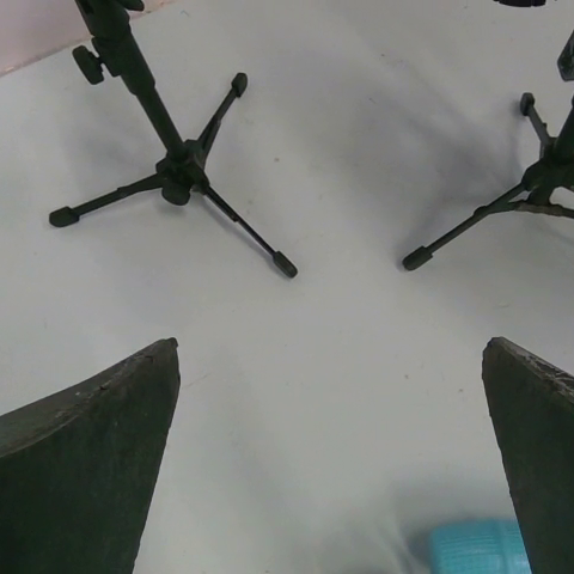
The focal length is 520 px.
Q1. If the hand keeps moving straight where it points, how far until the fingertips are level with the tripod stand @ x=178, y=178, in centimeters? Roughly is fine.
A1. 24 cm

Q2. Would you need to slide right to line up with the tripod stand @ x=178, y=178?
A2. No

